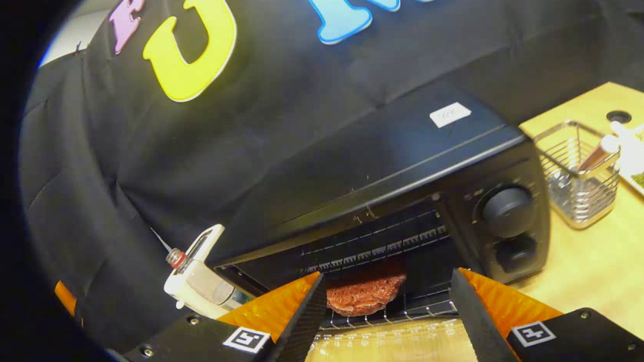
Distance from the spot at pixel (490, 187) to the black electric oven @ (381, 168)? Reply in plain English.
The distance is about 0.075 m.
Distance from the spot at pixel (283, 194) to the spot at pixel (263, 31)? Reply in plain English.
The distance is about 0.393 m.
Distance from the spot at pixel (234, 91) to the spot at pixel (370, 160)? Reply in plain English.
The distance is about 0.435 m.
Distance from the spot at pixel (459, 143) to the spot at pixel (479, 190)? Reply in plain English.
The distance is about 0.036 m.
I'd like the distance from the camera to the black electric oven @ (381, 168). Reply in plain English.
Roughly 0.167 m from the viewpoint.
